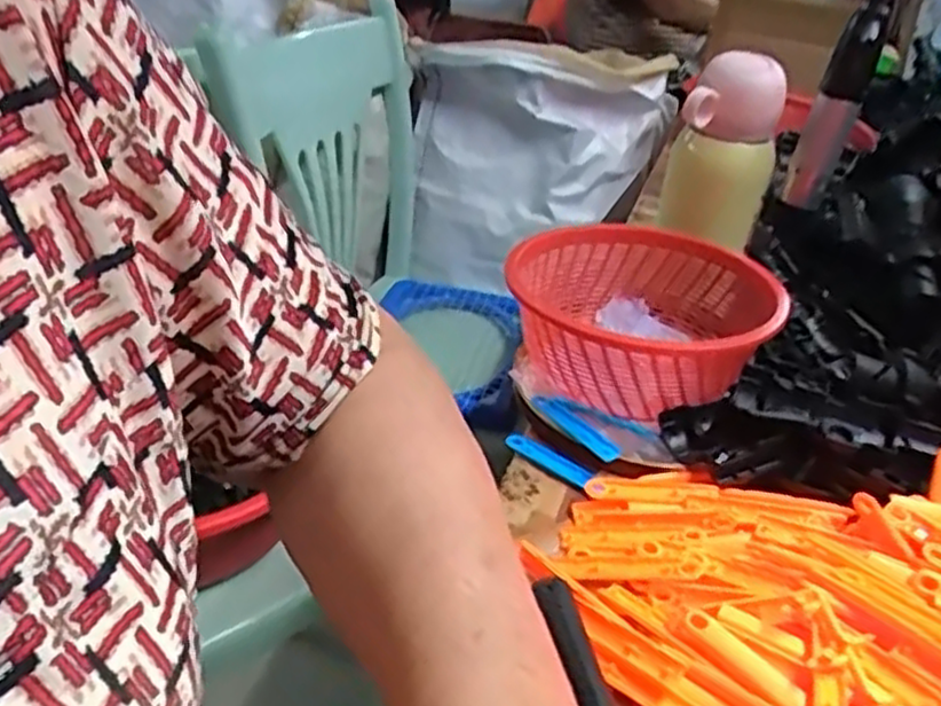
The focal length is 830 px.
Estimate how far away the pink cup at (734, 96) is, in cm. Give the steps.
Edges: (686, 100), (785, 99)
Actual span ≈ 7.3 cm
Span in the image = √((785 − 686)² + (100 − 99)²) = 99 px
Distance from the camera = focal length × actual span ÷ span in the image = 830 × 7.3 ÷ 99 = 61.2 cm
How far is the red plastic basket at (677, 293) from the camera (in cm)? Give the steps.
Edges: (512, 296), (789, 296)
Actual span ≈ 19.0 cm
Span in the image = 789 − 512 = 277 px
Distance from the camera = focal length × actual span ÷ span in the image = 830 × 19.0 ÷ 277 = 56.9 cm
